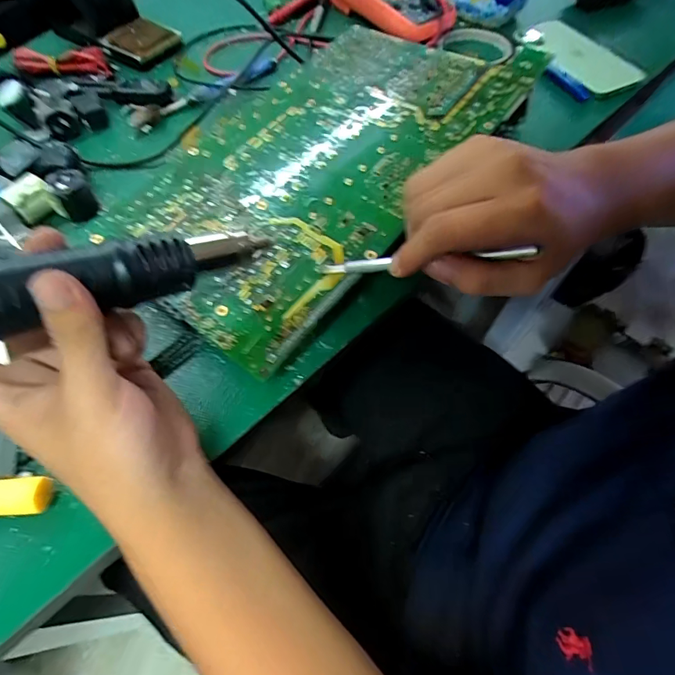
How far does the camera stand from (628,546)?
21.2cm

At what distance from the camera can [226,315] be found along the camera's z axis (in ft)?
0.885

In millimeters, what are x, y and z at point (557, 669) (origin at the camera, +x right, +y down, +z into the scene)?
(107, 161, 200)

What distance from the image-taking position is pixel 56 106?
0.408 meters

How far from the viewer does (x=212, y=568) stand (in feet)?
0.667

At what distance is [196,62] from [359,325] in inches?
15.59

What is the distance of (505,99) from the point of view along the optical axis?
1.122ft

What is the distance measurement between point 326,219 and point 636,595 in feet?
0.895

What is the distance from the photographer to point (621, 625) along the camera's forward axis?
0.611 feet

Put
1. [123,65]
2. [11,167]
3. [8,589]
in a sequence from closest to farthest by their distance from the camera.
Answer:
[8,589] → [11,167] → [123,65]

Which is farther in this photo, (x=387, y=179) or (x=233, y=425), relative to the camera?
(x=387, y=179)

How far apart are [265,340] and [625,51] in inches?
25.07

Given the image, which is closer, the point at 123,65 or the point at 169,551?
the point at 169,551

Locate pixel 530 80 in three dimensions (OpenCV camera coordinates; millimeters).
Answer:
(163, -217, 349)

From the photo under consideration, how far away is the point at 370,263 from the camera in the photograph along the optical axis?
257 millimetres

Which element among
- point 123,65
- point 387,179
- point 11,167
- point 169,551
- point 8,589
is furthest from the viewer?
point 123,65

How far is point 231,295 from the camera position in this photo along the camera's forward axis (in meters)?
0.277

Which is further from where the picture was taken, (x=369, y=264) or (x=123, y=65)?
(x=123, y=65)

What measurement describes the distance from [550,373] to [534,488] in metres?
0.216

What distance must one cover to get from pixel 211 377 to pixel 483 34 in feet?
1.764

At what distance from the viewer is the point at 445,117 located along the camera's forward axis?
0.343 m

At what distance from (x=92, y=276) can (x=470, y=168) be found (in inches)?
7.43

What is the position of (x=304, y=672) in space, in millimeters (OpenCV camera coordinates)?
(-17, 174, 215)
